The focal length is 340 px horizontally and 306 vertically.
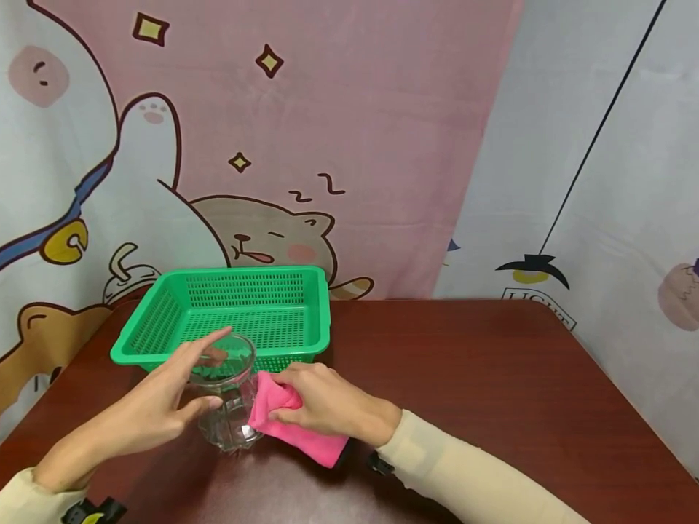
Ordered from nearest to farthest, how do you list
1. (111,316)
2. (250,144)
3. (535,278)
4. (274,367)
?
(274,367) → (250,144) → (111,316) → (535,278)

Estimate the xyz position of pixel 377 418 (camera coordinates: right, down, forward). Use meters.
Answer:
(0.033, 0.205, 0.405)

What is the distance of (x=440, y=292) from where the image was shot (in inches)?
32.92

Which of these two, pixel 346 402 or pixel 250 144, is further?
pixel 250 144

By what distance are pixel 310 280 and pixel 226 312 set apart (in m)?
0.206

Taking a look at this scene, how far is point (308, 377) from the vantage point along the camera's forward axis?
0.444m

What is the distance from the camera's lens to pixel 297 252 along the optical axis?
74.2cm

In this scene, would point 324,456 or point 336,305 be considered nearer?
point 324,456

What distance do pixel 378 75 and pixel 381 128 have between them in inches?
3.27

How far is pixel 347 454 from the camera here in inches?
18.61

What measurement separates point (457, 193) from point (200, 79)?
1.599ft

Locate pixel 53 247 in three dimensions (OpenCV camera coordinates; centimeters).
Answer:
(-48.4, -2.6, 54.7)

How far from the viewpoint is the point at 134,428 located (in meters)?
0.348

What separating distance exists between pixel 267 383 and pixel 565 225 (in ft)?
2.193

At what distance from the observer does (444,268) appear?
0.779m

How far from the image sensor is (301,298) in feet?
2.549

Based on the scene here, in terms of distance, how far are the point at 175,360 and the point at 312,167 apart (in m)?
0.404

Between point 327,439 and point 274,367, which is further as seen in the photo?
point 274,367

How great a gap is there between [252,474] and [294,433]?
10.0cm

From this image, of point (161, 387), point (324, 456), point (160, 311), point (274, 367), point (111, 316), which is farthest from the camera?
point (111, 316)

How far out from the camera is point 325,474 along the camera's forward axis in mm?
474

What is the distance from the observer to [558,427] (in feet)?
1.790

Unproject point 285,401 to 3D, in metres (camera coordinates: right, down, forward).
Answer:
(-0.089, 0.217, 0.477)
